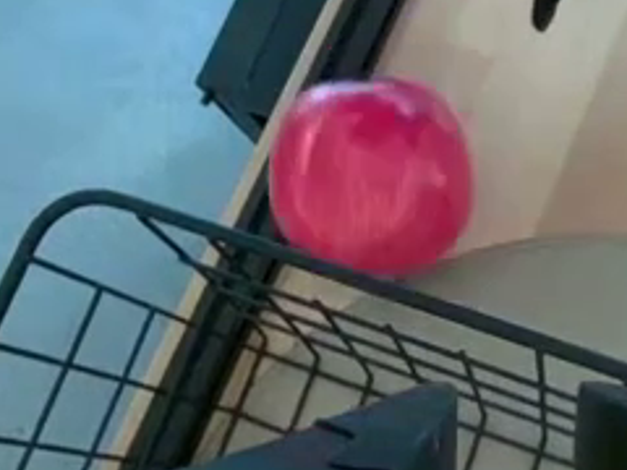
> Please report the distance between the lens and point (x=353, y=152).
approx. 328 millimeters
> In this picture, how far from the camera is point (x=387, y=105)?
approx. 332 millimeters
> Estimate the distance from the camera to point (x=142, y=411).
approx. 370 millimeters
> i need the depth for point (x=359, y=186)
approx. 327 millimeters
> What's the as-the-crow-flies distance from point (x=346, y=275) to point (x=142, y=411)?
approx. 153 millimeters
> For point (x=536, y=71) and point (x=502, y=335), whose distance to the camera is larger?
point (x=536, y=71)
> Distance from camera to point (x=346, y=275): does it exceed 200 millimeters?
yep
